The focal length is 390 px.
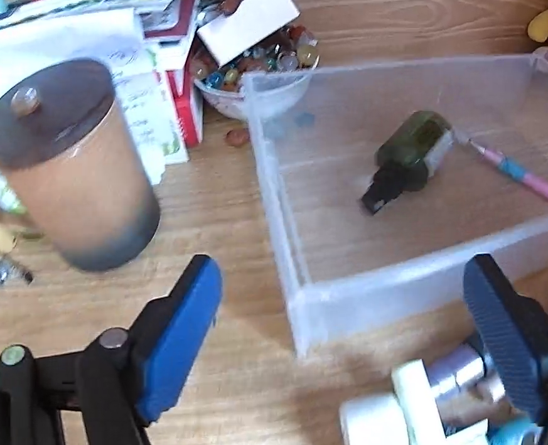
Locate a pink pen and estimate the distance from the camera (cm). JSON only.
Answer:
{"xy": [523, 176], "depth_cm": 25.3}

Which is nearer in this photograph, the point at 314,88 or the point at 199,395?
the point at 199,395

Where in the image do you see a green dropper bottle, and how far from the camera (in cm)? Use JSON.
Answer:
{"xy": [410, 156], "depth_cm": 24.2}

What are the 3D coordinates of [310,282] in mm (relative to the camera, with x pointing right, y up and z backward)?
(21, -36, -229)

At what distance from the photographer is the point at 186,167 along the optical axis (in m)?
0.303

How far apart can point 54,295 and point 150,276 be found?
7.7 centimetres

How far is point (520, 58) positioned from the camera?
0.823 feet

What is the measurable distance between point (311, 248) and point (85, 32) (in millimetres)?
192

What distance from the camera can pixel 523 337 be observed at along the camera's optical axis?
68 millimetres

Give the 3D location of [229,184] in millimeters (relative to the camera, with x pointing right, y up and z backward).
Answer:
(-34, 28, -288)

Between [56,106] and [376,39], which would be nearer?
[56,106]

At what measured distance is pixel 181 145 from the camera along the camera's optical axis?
0.294 meters

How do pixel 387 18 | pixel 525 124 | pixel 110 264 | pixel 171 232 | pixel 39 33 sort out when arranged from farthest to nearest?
pixel 387 18 > pixel 525 124 > pixel 171 232 > pixel 110 264 > pixel 39 33

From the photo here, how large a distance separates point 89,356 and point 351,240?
19.8 centimetres

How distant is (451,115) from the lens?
29.2 centimetres

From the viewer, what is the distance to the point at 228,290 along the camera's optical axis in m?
0.236

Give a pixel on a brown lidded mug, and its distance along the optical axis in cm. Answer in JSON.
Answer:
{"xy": [68, 156], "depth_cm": 17.0}

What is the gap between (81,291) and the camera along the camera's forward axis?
0.787 ft

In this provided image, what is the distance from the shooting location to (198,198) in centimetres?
28.4

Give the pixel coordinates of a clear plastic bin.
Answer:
(407,288)

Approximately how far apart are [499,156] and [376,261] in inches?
5.42
